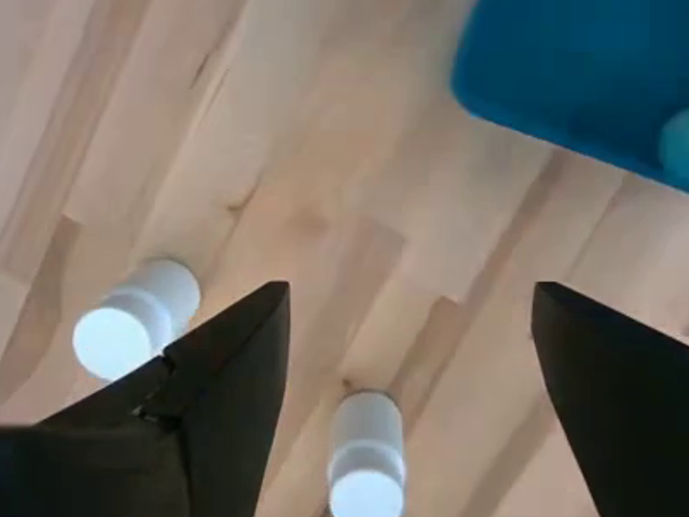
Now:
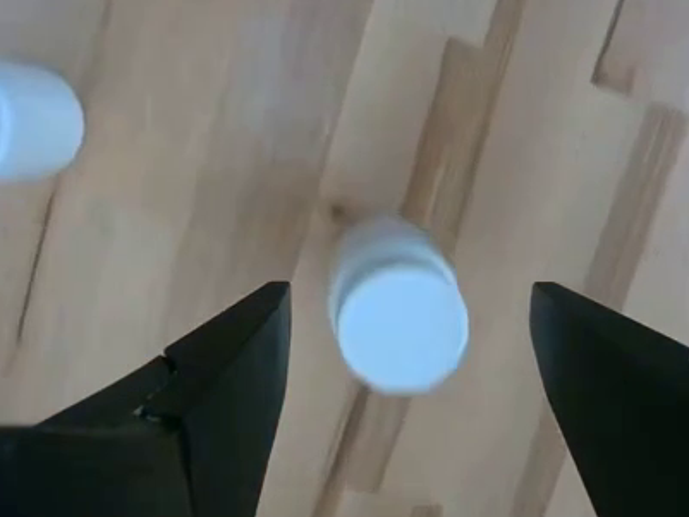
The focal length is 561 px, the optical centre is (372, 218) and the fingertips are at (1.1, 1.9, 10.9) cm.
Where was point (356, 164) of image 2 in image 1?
[364, 359]
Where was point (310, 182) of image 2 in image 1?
[332, 362]
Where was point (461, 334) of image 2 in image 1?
[397, 513]
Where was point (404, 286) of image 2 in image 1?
[371, 484]
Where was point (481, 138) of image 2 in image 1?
[448, 360]
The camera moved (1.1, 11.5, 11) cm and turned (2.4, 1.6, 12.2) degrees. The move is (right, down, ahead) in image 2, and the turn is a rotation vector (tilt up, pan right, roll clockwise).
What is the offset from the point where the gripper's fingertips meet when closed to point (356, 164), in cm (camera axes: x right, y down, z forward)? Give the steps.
In image 1: (364, 359)
Lens distortion: small
Corrected for the turn = (364, 359) rotated by (-2.4, -1.6, -12.2) degrees = (381, 384)
Parallax in y = 384 - 164 = 220 px
Pixels from centre = 384 - 218 = 166 px
Depth = (focal length * move down - pixels from centre * move ahead) / parallax = (561 * 11.5 - 166 * 11) / 220 = (6451.5 - 1826) / 220 = 4625.5 / 220 = 21.0 cm
Right of the camera = (x - centre x) * depth / focal length = (356 - 372) * 21.0 / 561 = -0.6 cm
Down from the camera = (y - centre y) * depth / focal length = (164 - 218) * 21.0 / 561 = -2.0 cm
From the fingertips = (right, down, depth) - fingertips = (-0.6, -2.0, 21.0) - (1.1, 1.9, 10.9) = (-1.7, -3.9, 10.1) cm
Between the fingers? no
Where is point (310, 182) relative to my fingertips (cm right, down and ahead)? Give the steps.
In image 1: (332, 362)
Lens distortion: small
Corrected for the turn = (332, 362) rotated by (-2.4, -1.6, -12.2) degrees = (350, 394)
Parallax in y = 394 - 182 = 212 px
Pixels from centre = 394 - 218 = 176 px
Depth = (focal length * move down - pixels from centre * move ahead) / parallax = (561 * 11.5 - 176 * 11) / 212 = (6451.5 - 1936) / 212 = 4515.5 / 212 = 21.3 cm
Right of the camera = (x - centre x) * depth / focal length = (310 - 372) * 21.3 / 561 = -2.4 cm
Down from the camera = (y - centre y) * depth / focal length = (182 - 218) * 21.3 / 561 = -1.4 cm
From the fingertips = (right, down, depth) - fingertips = (-2.4, -1.4, 21.3) - (1.1, 1.9, 10.9) = (-3.5, -3.3, 10.4) cm
Between the fingers? no
